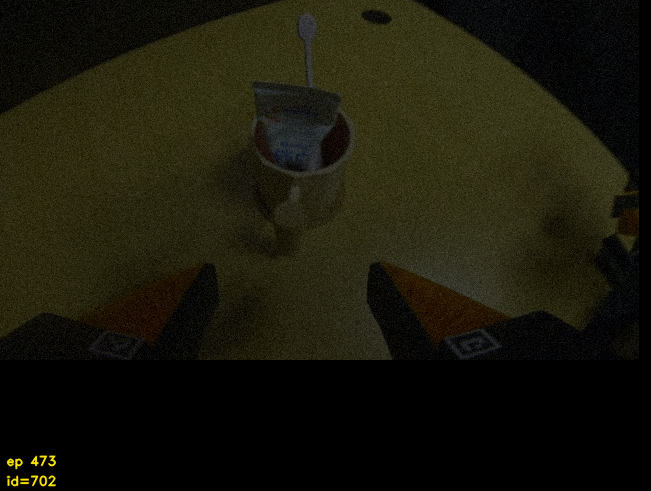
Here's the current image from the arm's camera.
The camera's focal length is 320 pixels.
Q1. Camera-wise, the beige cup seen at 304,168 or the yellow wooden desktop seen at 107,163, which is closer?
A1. The beige cup.

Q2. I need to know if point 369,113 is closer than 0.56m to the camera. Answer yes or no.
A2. Yes.

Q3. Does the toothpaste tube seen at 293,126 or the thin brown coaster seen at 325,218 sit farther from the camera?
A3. The thin brown coaster.

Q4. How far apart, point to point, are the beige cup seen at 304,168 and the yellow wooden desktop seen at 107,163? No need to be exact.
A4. 0.26m.

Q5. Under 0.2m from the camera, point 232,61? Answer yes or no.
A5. No.

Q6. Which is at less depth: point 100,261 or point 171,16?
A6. Point 100,261.

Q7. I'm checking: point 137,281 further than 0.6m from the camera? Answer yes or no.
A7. No.

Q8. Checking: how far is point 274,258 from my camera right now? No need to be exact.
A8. 0.29m.

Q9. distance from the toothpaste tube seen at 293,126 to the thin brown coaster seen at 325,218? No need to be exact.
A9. 0.15m.

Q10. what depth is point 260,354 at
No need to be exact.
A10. 0.24m.

